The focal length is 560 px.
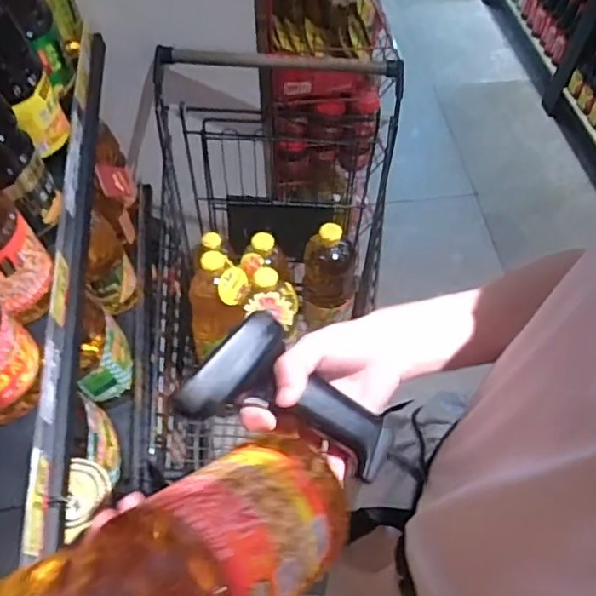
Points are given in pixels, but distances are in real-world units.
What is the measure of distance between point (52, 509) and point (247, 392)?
32.2cm

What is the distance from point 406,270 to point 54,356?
1285 millimetres

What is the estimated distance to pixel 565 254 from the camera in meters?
0.46

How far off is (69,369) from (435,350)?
44.7cm

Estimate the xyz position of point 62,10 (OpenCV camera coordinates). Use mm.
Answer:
(-362, -444, 868)

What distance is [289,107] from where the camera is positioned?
1209 mm

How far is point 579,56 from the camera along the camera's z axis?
5.798ft

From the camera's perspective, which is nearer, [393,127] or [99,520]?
[99,520]

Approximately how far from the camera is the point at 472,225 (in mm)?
1815

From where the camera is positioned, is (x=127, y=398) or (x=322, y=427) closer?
(x=322, y=427)

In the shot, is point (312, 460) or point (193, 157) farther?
point (193, 157)

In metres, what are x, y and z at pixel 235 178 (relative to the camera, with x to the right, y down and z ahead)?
(-0.120, -0.233, 1.085)

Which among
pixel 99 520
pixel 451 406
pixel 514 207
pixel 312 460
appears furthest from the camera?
pixel 514 207

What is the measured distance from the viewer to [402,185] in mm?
1879

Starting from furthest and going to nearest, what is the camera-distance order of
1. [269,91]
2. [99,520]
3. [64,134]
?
[269,91] → [64,134] → [99,520]

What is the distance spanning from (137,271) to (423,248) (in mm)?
972

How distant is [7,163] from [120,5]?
30.34 inches

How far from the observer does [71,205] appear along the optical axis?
0.76 meters

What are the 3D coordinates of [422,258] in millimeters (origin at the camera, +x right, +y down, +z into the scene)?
(403, -129, 1775)

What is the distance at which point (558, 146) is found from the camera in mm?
1876

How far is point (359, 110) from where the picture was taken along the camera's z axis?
123.8 cm

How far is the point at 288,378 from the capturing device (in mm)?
393

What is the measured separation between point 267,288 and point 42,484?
501 mm
